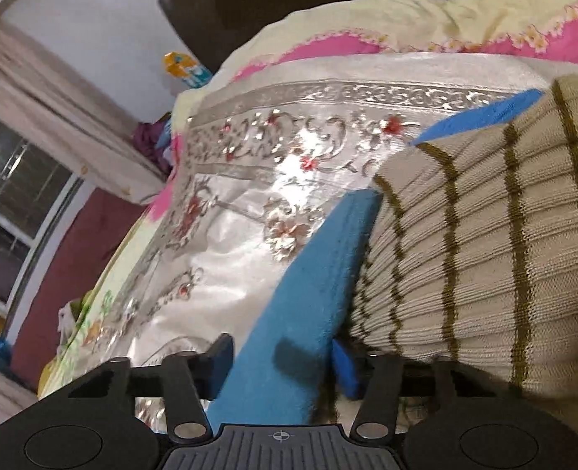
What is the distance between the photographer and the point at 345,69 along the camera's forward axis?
297mm

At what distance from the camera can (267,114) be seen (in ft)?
1.256

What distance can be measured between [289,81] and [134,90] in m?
1.813

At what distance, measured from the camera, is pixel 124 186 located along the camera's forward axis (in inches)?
65.68

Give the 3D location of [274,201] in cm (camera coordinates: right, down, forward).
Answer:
(-1.6, -3.7, 34.2)

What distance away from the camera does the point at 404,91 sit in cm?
25.2

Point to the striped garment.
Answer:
(490, 248)

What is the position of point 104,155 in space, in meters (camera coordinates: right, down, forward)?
(-1.073, -0.489, 1.561)

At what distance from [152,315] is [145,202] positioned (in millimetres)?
1471

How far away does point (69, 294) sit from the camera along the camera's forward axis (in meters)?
1.594

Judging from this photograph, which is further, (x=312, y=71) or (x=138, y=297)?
(x=138, y=297)

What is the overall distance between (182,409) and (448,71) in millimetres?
311

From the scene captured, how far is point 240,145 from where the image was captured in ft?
1.389

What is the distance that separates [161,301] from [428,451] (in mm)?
469

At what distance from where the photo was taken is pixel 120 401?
0.059 metres

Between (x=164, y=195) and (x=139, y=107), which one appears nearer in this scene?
(x=164, y=195)

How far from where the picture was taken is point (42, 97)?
1.326m

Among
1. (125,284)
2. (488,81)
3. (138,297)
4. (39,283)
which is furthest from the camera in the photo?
(39,283)
